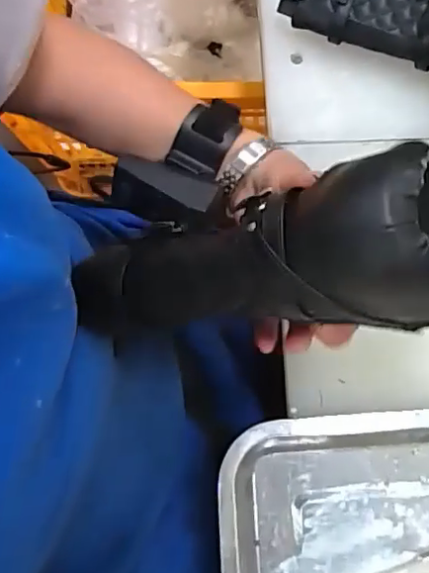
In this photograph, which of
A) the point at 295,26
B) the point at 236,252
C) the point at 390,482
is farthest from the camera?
the point at 295,26

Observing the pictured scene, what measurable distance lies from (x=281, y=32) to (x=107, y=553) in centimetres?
43.8

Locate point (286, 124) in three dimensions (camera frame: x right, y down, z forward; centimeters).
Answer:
(6.4, -14.5, 48.4)

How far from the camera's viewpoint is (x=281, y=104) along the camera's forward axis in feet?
1.585

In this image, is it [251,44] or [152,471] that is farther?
[251,44]

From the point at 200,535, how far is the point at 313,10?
0.449 m

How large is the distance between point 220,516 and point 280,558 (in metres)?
0.056

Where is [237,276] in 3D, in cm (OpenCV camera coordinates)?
(1.2, -0.6, 27.6)

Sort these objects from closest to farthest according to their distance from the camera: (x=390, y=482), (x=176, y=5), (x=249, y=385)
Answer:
(x=390, y=482) → (x=249, y=385) → (x=176, y=5)

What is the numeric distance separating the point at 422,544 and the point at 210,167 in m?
0.296

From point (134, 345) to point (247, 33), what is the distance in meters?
0.677

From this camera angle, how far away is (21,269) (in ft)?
0.749

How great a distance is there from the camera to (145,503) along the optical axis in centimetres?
44.1

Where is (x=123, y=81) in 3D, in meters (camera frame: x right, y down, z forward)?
(-0.059, -0.133, 0.355)

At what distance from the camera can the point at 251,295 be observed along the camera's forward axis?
279 mm

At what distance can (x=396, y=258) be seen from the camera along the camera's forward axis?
227 mm

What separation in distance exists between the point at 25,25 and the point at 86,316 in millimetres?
160

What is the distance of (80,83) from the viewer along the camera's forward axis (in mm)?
348

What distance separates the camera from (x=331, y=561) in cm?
41.3

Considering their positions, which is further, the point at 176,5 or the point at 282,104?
the point at 176,5

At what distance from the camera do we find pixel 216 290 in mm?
288

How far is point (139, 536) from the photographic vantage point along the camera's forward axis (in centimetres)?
45.7

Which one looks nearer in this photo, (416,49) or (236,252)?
(236,252)
